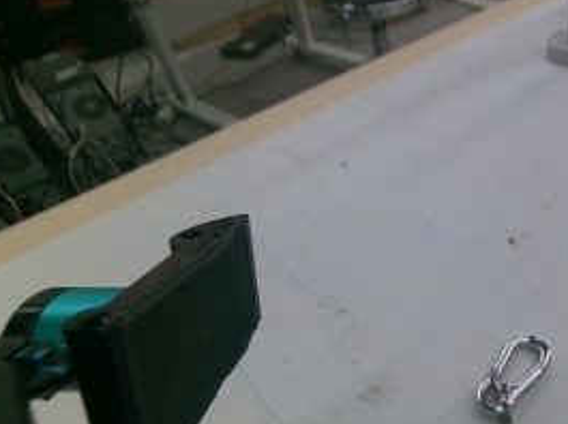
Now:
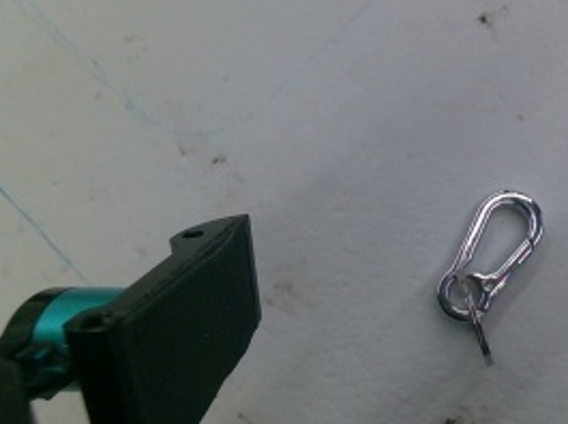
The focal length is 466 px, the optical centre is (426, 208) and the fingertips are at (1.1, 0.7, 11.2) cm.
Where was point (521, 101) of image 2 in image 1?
[535, 285]
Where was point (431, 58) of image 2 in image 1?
[478, 260]
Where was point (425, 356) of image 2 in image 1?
out of view
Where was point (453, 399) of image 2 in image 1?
out of view
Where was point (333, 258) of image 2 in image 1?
[408, 372]
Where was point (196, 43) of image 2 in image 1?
[338, 248]
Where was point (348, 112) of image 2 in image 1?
[424, 287]
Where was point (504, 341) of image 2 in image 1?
out of view
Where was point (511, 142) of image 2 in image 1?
[527, 307]
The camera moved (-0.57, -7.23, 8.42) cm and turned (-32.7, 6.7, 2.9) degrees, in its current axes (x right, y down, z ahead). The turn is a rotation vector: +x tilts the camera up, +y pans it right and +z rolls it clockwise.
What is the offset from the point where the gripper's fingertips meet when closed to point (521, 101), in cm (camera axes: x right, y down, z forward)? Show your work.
Same point in image 1: (535, 285)
Lens distortion: small
Without the rotation = (535, 285) rotated by (32.7, -6.7, -2.9) degrees = (480, 3)
Disparity in y = 3 - 101 = -98 px
Pixels from centre = 3 - 208 = -205 px
Depth = (focal length * move down - pixels from centre * move ahead) / disparity = (466 * (-7.23) - (-205) * 8.42) / (-98) = (-3369.18 - (-1726.1)) / (-98) = -1643.08 / (-98) = 16.8 cm
Right of the camera = (x - centre x) * depth / focal length = (521 - 426) * 16.8 / 466 = 3.4 cm
Down from the camera = (y - centre y) * depth / focal length = (101 - 208) * 16.8 / 466 = -3.9 cm
From the fingertips = (right, down, depth) - fingertips = (3.4, -3.9, 16.8) - (1.1, 0.7, 11.2) = (2.3, -4.6, 5.6) cm
Between the fingers? no
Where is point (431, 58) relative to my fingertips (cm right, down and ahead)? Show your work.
Same point in image 1: (478, 260)
Lens distortion: small
Without the rotation = (478, 260) rotated by (32.7, -6.7, -2.9) degrees = (420, -24)
Disparity in y = -24 - 58 = -82 px
Pixels from centre = -24 - 208 = -232 px
Depth = (focal length * move down - pixels from centre * move ahead) / disparity = (466 * (-7.23) - (-232) * 8.42) / (-82) = (-3369.18 - (-1953.44)) / (-82) = -1415.74 / (-82) = 17.3 cm
Right of the camera = (x - centre x) * depth / focal length = (431 - 426) * 17.3 / 466 = 0.2 cm
Down from the camera = (y - centre y) * depth / focal length = (58 - 208) * 17.3 / 466 = -5.6 cm
From the fingertips = (right, down, depth) - fingertips = (0.2, -5.6, 17.3) - (1.1, 0.7, 11.2) = (-0.9, -6.3, 6.1) cm
Between the fingers? no
